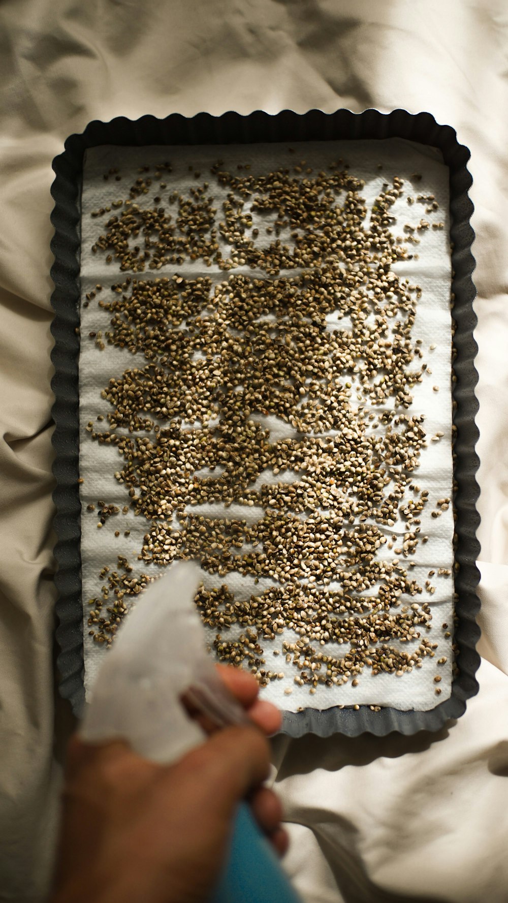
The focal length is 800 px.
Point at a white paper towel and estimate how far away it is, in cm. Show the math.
Location: (427, 401)
Endpoints: (242, 148), (332, 704)
Apparent span = √((332 − 242)² + (704 − 148)²) = 563 px
True span ≈ 28.9 cm
Distance from the camera = focal length × true span / apparent span = 800 × 28.9 / 563 = 41.1 cm
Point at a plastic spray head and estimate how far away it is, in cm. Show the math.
Location: (160, 676)
Endpoints: (144, 755), (183, 562)
Apparent span = √((183 − 144)² + (755 − 562)²) = 197 px
True span ≈ 6.5 cm
Distance from the camera = focal length × true span / apparent span = 800 × 6.5 / 197 = 26.4 cm
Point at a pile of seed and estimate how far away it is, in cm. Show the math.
Location: (290, 377)
Endpoints: (221, 161), (315, 688)
Apparent span = √((315 − 221)² + (688 − 161)²) = 535 px
True span ≈ 27.4 cm
Distance from the camera = focal length × true span / apparent span = 800 × 27.4 / 535 = 41.0 cm
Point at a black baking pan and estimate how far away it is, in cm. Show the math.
Location: (69, 376)
Endpoints: (205, 114), (340, 733)
Apparent span = √((340 − 205)² + (733 − 114)²) = 634 px
True span ≈ 31.9 cm
Distance from the camera = focal length × true span / apparent span = 800 × 31.9 / 634 = 40.3 cm
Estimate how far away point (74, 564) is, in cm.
40.5
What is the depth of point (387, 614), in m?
0.409
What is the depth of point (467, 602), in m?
0.403
